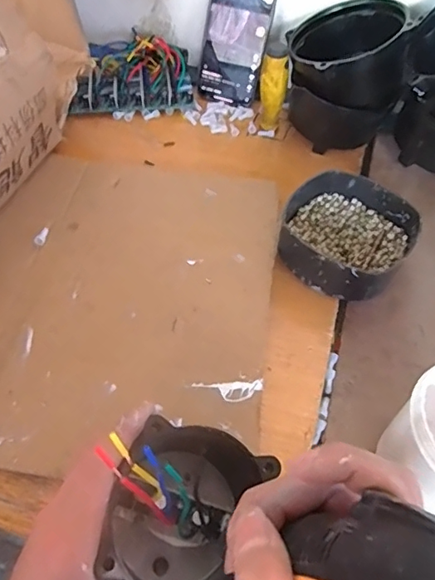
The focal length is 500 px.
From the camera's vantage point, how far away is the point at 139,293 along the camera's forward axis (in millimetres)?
459

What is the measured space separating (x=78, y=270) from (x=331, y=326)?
0.791 feet

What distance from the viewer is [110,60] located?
25.44 inches

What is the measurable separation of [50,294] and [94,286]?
0.129 ft

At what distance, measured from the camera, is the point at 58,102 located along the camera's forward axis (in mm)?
547

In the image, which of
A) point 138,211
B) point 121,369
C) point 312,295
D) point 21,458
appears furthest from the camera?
point 138,211

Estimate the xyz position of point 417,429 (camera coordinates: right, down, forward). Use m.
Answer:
(0.121, 0.084, 0.306)

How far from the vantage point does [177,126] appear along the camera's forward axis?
626 millimetres

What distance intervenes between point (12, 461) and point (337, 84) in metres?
0.48

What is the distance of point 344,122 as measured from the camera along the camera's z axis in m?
0.58

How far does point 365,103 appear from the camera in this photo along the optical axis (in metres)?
0.55

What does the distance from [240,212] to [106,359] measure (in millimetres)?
207

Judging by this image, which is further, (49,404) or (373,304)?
(373,304)

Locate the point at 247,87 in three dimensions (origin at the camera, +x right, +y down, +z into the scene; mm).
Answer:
(39, -261, 640)

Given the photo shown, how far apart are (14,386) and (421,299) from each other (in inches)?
14.92

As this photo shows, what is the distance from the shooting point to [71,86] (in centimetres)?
57.4

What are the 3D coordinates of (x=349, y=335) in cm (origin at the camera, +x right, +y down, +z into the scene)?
(12.2, 4.2, 46.4)

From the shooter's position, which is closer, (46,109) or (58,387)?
(58,387)

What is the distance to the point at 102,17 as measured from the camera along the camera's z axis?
684 millimetres

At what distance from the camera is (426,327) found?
0.48m

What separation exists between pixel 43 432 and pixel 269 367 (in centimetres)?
18.6

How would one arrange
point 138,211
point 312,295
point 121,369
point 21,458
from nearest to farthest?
point 21,458
point 121,369
point 312,295
point 138,211

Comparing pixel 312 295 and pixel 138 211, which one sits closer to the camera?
pixel 312 295
